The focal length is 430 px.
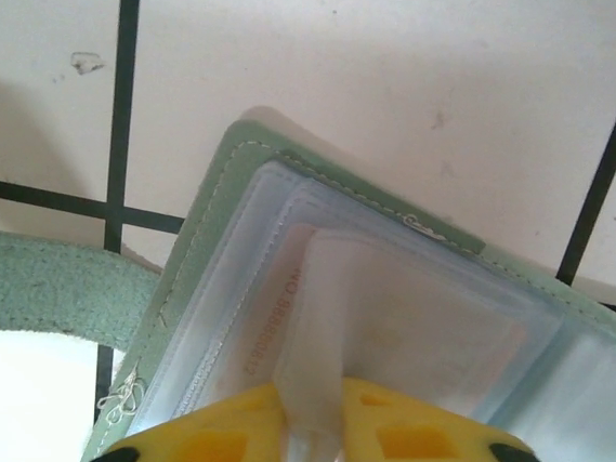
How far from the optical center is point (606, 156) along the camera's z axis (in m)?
0.086

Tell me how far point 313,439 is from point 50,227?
75 mm

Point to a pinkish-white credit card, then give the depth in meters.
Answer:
(270, 317), 0.091 meters

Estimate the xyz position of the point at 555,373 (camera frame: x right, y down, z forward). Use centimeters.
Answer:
(5.5, 3.1, 9.3)

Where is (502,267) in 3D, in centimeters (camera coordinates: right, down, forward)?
(4.1, 0.8, 9.0)

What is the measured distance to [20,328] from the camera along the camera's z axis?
0.098 meters

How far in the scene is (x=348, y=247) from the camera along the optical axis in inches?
3.50

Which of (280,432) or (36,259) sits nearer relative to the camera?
(280,432)

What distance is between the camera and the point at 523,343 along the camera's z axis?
92 mm

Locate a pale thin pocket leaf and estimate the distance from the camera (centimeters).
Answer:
(318, 339), 9.1 centimeters

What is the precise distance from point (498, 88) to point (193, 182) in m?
0.064

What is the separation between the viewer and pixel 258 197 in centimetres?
8.7

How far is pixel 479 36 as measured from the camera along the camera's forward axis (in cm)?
8.2

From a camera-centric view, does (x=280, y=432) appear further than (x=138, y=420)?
No

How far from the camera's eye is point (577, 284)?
9.3cm

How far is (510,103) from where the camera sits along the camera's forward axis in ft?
0.278

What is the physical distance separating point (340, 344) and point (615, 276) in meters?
0.061

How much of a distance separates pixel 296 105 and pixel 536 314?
2.64 inches
